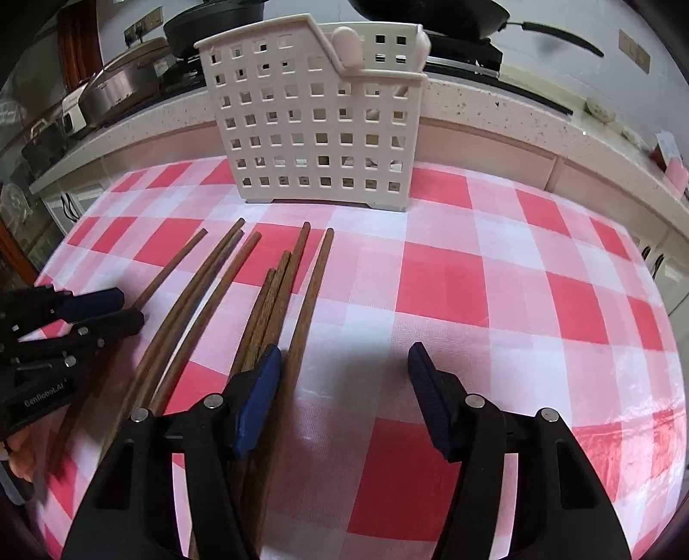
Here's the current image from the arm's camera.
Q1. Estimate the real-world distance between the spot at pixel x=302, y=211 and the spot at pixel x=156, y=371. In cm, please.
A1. around 15.7cm

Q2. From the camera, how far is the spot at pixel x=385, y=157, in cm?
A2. around 16.4cm

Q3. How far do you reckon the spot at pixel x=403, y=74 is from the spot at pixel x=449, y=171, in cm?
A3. around 14.8cm

